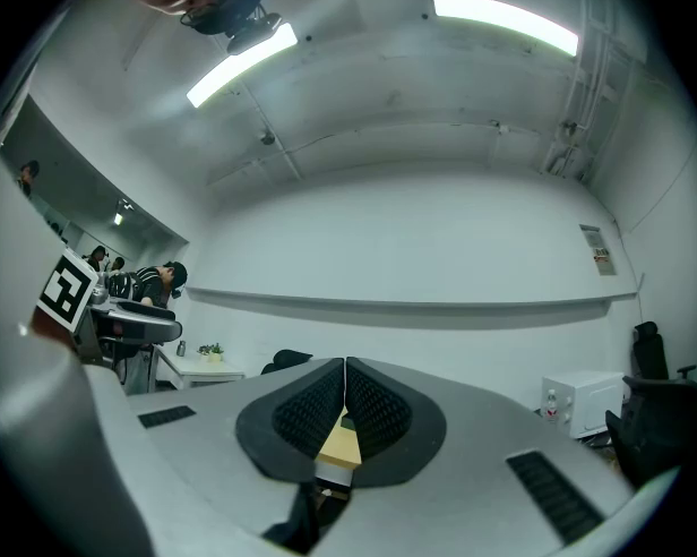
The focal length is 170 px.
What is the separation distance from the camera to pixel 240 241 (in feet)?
6.093

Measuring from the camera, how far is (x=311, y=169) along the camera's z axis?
190.6cm

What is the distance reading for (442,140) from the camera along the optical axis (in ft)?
4.440

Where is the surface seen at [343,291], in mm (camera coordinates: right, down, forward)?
(-37, 95, 1236)

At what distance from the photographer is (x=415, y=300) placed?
3.536 feet

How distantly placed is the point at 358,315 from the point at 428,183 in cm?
142.1

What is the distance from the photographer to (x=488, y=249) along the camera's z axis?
1072 mm

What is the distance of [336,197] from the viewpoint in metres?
1.691

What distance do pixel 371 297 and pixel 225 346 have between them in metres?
1.590

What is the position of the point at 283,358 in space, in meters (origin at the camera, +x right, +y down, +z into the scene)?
(-0.497, 0.614, 1.197)

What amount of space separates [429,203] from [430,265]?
637 mm

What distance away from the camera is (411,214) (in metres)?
1.367

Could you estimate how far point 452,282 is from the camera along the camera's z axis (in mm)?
1058

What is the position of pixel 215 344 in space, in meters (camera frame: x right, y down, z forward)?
(-1.464, 0.739, 1.539)

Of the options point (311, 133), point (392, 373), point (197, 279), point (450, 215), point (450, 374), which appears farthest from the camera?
point (197, 279)

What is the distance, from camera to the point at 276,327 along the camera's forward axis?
1.442 m

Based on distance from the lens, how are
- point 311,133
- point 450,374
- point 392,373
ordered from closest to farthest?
point 392,373 < point 450,374 < point 311,133

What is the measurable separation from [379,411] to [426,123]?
2098mm

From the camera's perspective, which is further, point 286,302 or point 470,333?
point 286,302

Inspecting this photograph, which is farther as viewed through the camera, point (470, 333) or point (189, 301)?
point (189, 301)

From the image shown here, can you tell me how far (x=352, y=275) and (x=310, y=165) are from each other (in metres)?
1.586

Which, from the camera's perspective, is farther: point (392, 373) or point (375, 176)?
point (375, 176)

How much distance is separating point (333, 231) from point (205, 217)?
245.3 cm
